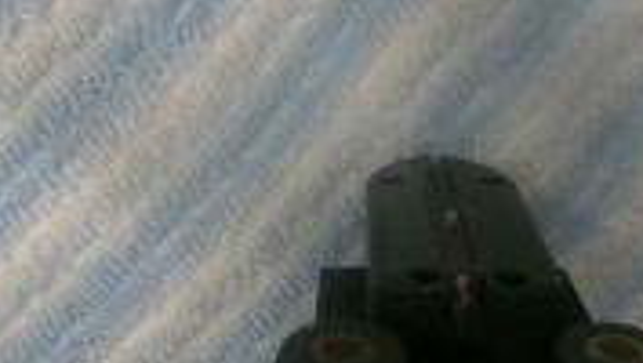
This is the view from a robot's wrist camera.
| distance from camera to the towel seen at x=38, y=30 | 11.1 cm. |
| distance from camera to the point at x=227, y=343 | 11.2 cm. |
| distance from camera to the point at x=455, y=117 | 11.3 cm. |
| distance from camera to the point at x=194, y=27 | 11.2 cm. |
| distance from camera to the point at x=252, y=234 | 11.2 cm. |
